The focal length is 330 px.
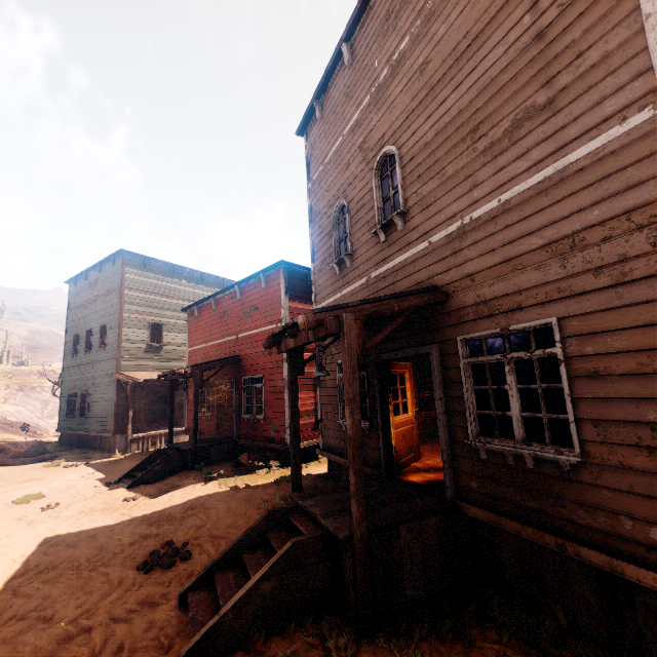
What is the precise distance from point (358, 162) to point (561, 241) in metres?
5.28

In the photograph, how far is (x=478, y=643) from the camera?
347cm

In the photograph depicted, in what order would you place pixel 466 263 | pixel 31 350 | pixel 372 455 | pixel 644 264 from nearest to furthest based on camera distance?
pixel 644 264 → pixel 466 263 → pixel 372 455 → pixel 31 350

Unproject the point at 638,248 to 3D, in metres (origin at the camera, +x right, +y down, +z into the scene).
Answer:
(2.84, -0.73, 3.01)

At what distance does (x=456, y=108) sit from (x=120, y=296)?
19216 mm

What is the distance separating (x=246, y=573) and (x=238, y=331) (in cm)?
953

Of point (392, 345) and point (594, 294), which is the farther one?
point (392, 345)

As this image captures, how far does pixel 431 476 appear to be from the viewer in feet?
20.0

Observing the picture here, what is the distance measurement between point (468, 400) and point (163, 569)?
553 cm

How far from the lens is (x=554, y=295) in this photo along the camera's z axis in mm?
3662

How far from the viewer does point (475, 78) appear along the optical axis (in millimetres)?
4695

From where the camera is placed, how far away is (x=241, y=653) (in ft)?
11.6

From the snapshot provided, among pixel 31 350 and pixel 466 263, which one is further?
pixel 31 350

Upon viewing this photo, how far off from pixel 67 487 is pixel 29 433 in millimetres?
22018

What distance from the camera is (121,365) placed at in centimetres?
1797

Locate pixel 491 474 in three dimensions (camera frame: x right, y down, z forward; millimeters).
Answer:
(2148, 1931, 4336)

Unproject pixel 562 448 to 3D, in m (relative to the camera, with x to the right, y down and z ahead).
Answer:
(2.56, 1.31, 3.60)

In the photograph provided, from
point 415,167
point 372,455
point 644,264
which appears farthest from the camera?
point 372,455

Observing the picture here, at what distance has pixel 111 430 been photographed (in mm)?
17422

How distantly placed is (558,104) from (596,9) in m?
0.83

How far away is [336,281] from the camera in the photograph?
8.59 metres

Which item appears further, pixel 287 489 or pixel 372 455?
pixel 287 489

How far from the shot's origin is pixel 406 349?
5.80 metres
